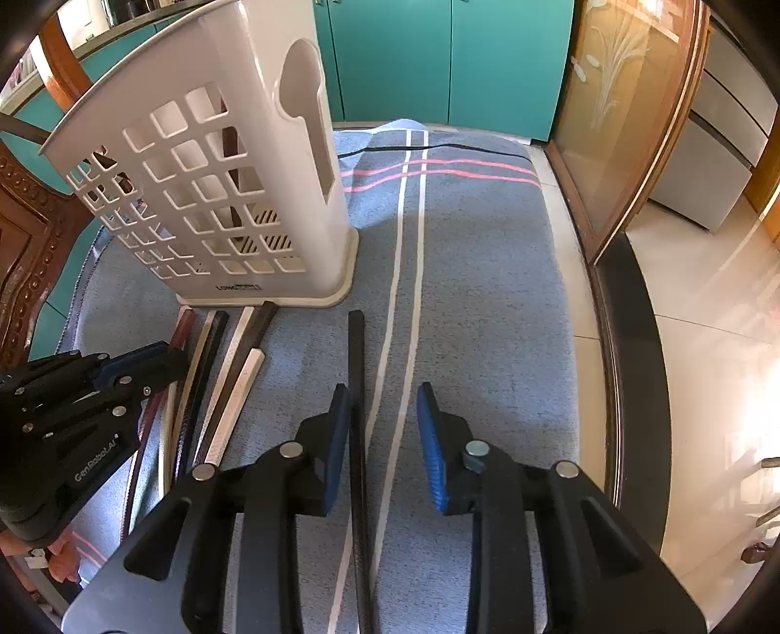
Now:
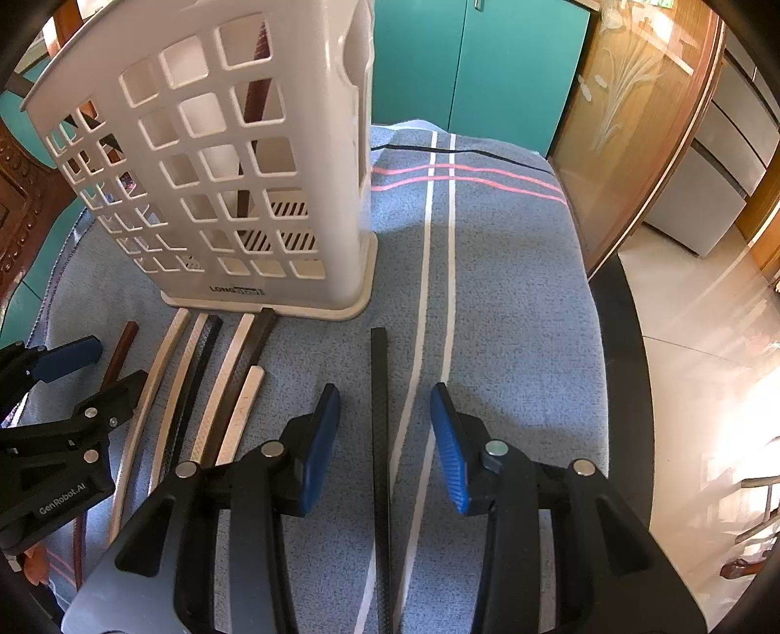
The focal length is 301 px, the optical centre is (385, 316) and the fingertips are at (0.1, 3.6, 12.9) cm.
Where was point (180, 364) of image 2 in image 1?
[194, 355]
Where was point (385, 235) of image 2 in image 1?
[365, 230]
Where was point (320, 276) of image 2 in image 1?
[302, 270]
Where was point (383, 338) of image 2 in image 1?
[360, 319]
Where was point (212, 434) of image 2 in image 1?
[219, 408]
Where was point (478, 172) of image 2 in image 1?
[449, 164]
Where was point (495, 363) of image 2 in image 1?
[461, 332]
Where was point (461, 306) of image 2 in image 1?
[428, 282]
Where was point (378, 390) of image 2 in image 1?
[354, 362]
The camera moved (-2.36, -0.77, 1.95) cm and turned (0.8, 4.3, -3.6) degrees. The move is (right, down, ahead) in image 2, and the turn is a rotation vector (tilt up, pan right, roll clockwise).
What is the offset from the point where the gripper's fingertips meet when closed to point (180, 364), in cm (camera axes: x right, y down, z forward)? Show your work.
Match in image 1: (194, 355)
Lens distortion: large, but it has little effect on this depth
With the camera's turn undone = (194, 355) rotated by (-0.8, -4.3, 3.6) degrees = (158, 348)
Parallax in x = 158 - 180 = -22 px
Pixels from centre = 158 - 385 = -227 px
Depth = (focal length * move right - pixels from centre * move ahead) / parallax = (301 * (-2.36) - (-227) * 1.95) / (-22) = (-710.36 - (-442.65)) / (-22) = -267.71 / (-22) = 12.2 cm
Right of the camera ≈ -10.2 cm
Down from the camera ≈ 2.3 cm
Offset = (right, down, depth) - fingertips = (-10.2, 2.3, 12.2) - (0.1, 3.6, 12.9) = (-10.3, -1.3, -0.7) cm
Would closing now pinch that exact spot? no
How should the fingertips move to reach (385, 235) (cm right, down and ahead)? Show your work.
Match in image 1: (365, 230)
Lens distortion: small
With the camera's turn undone = (365, 230) rotated by (-0.8, -4.3, 3.6) degrees = (348, 232)
Parallax in x = 348 - 385 = -37 px
Pixels from centre = 348 - 385 = -37 px
Depth = (focal length * move right - pixels from centre * move ahead) / parallax = (301 * (-2.36) - (-37) * 1.95) / (-37) = (-710.36 - (-72.15)) / (-37) = -638.21 / (-37) = 17.2 cm
Right of the camera ≈ 0.0 cm
Down from the camera ≈ -4.8 cm
Offset = (right, down, depth) - fingertips = (0.0, -4.8, 17.2) - (0.1, 3.6, 12.9) = (-0.1, -8.4, 4.3) cm
Would closing now pinch that exact spot? no
